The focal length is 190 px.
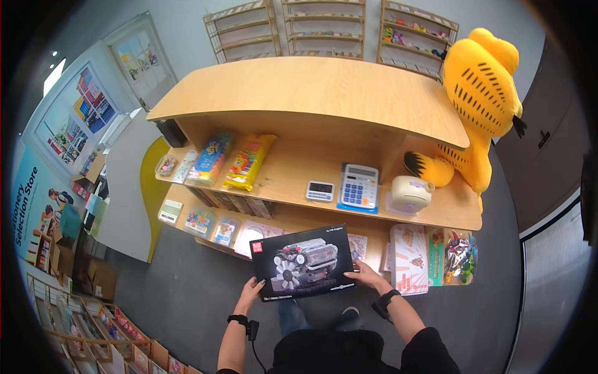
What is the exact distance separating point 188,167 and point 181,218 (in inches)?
15.12

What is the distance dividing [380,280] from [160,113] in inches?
38.71

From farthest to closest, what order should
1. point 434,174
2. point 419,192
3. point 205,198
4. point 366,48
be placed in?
1. point 366,48
2. point 205,198
3. point 434,174
4. point 419,192

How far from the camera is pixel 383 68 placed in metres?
0.546

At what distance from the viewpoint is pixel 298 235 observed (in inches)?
23.42

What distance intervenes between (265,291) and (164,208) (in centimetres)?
92.5

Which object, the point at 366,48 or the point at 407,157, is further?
the point at 366,48

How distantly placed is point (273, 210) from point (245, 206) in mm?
147

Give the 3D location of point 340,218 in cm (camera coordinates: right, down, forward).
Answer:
(17.0, 9.8, 87.6)

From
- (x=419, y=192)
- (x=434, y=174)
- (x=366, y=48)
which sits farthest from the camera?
(x=366, y=48)

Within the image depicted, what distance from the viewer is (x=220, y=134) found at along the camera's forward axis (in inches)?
31.37

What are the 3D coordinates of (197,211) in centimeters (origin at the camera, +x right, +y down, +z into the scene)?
(-59.9, 7.8, 95.5)

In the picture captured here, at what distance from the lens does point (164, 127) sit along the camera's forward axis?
27.61 inches

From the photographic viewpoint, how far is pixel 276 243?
591 millimetres

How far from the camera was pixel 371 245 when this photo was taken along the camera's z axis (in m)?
0.822

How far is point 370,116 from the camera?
408 mm

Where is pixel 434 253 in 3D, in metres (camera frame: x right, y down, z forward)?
(0.652, 0.283, 0.769)

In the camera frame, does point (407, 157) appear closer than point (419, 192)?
No

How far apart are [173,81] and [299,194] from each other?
3.101 m

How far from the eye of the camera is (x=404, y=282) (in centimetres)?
65.0

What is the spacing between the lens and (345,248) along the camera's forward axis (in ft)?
1.897

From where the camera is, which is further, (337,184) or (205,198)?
(205,198)

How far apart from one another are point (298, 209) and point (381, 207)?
1.360 ft
